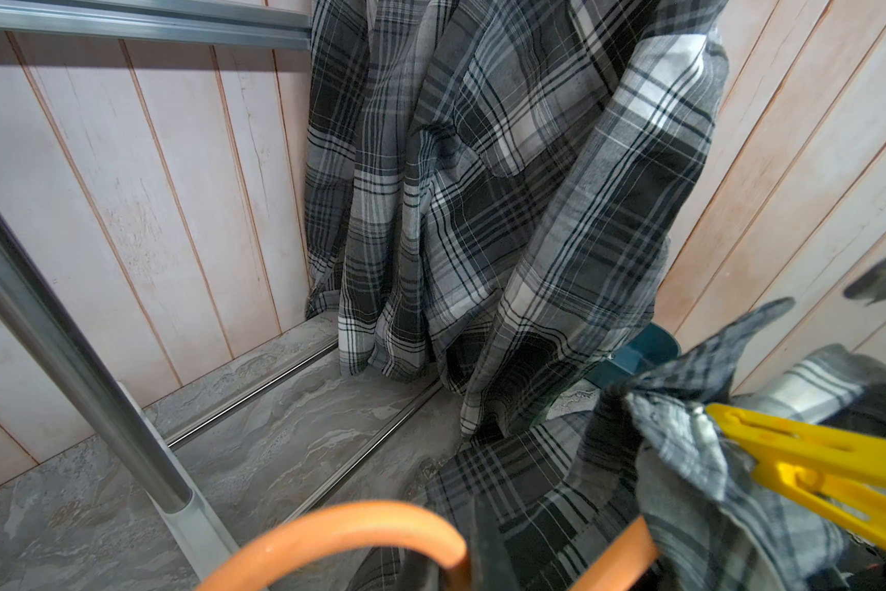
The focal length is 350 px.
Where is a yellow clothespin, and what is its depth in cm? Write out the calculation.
Pixel: (814, 461)
Endpoints: (819, 514), (860, 434)
Span in pixels = sqrt((860 - 819)^2 + (514 - 434)^2) = 90 px
Real span ≈ 2.3 cm
Distance = focal length * real span / span in pixels = 350 * 2.3 / 90 = 8.9 cm
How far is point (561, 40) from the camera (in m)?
0.227
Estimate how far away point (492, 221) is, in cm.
31.5
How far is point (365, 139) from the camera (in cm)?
31.1
